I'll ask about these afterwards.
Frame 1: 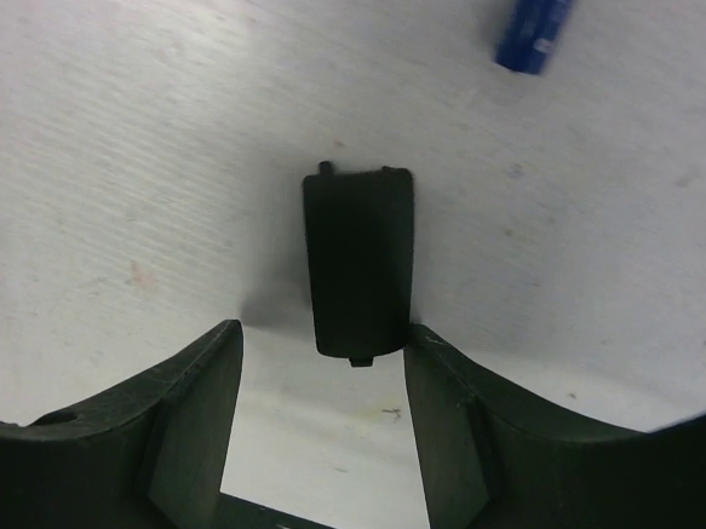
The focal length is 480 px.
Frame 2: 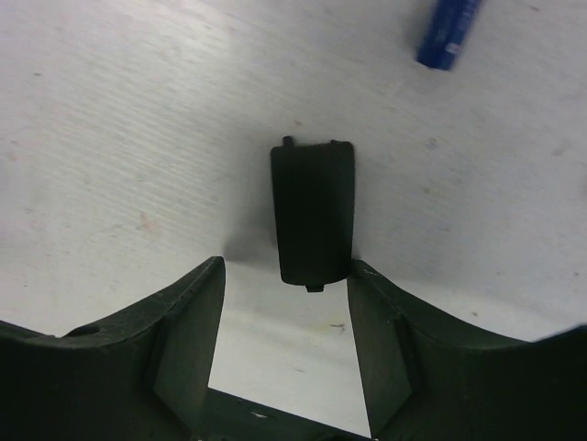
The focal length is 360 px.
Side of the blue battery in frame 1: right.
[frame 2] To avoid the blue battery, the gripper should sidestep left.
